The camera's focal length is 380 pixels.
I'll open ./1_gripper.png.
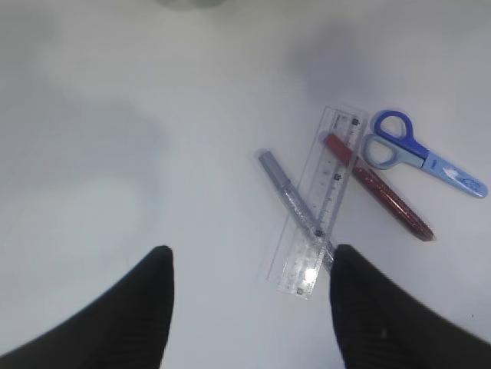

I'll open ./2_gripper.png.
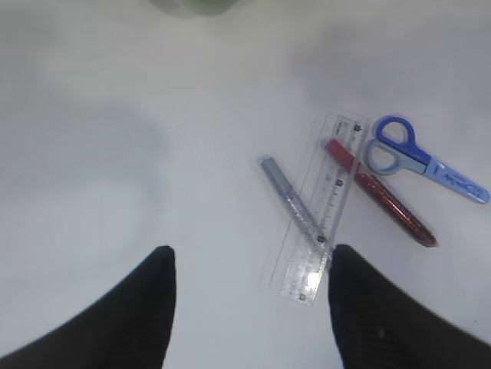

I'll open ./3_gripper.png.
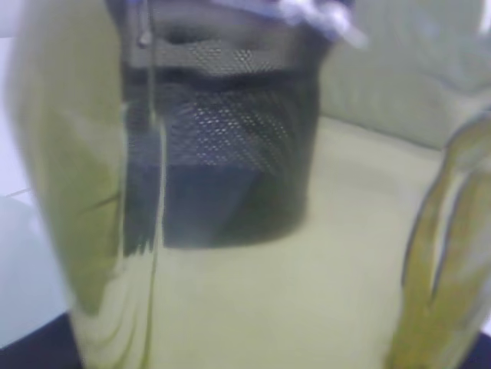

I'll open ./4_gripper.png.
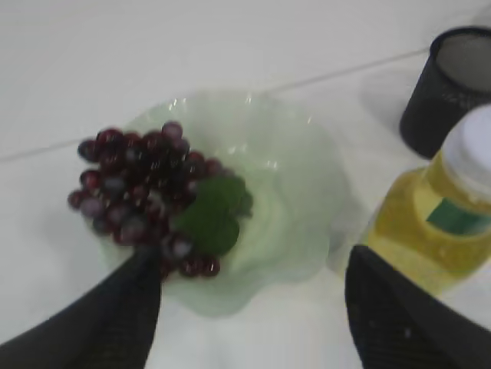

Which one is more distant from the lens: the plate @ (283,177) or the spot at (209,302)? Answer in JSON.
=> {"answer": "plate @ (283,177)"}
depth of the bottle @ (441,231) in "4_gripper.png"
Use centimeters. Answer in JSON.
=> {"answer_cm": 19.3}
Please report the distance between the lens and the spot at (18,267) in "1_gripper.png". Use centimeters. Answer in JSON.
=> {"answer_cm": 30.1}
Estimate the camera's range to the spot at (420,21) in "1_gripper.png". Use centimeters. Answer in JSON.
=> {"answer_cm": 34.7}
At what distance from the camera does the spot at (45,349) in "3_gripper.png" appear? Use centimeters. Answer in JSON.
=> {"answer_cm": 6.7}
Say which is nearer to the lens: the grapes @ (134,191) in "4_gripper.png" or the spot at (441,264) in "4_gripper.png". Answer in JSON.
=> {"answer": "spot at (441,264) in \"4_gripper.png\""}
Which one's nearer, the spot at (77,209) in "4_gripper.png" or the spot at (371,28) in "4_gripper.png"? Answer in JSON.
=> {"answer": "spot at (77,209) in \"4_gripper.png\""}
